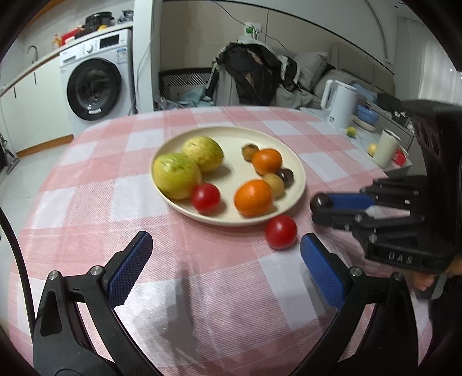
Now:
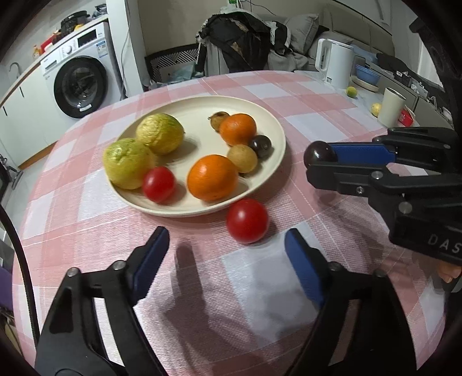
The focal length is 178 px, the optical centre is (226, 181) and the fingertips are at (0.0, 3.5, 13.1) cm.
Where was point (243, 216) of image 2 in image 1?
[281, 228]
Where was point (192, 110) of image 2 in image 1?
[222, 137]
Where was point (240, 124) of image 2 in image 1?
[271, 157]
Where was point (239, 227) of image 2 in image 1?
[276, 236]
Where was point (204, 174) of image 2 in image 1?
[254, 194]
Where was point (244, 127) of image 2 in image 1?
[274, 160]
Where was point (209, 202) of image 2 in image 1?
[249, 216]
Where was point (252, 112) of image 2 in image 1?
[278, 148]
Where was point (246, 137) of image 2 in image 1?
[275, 168]
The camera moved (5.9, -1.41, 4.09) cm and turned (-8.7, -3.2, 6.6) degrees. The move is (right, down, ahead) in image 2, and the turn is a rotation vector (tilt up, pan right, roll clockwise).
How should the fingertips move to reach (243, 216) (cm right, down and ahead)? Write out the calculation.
Same point in image 1: (281, 228)
Lens distortion: too large to triangulate
Depth by eye ~ 13.7 cm
Right of the camera = (x - centre x) * depth / focal length = (243 - 226) * 13.7 / 178 = 1.3 cm
Down from the camera = (y - centre y) * depth / focal length = (216 - 181) * 13.7 / 178 = 2.7 cm
From the fingertips = (right, down, depth) - fingertips = (1.3, 2.7, 13.7) - (0.0, 3.5, 13.1) = (1.3, -0.8, 0.6) cm
Between the fingers? maybe
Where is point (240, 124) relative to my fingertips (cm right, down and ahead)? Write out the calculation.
Same point in image 1: (271, 157)
Lens distortion: small
Corrected for the turn = (271, 157) rotated by (8.7, 3.2, -6.6) degrees = (279, 122)
Parallax in x = 279 - 240 = 39 px
Pixels from centre = 279 - 226 = 53 px
Depth = (focal length * move right - pixels from centre * move ahead) / parallax = (178 * 5.9 - 53 * 4.09) / 39 = (1050.2 - 216.77) / 39 = 833.43 / 39 = 21.4 cm
Right of the camera ~ 1.7 cm
Down from the camera ~ -7.2 cm
From the fingertips = (right, down, depth) - fingertips = (1.7, -7.2, 21.4) - (0.0, 3.5, 13.1) = (1.7, -10.7, 8.3) cm
Between the fingers? no
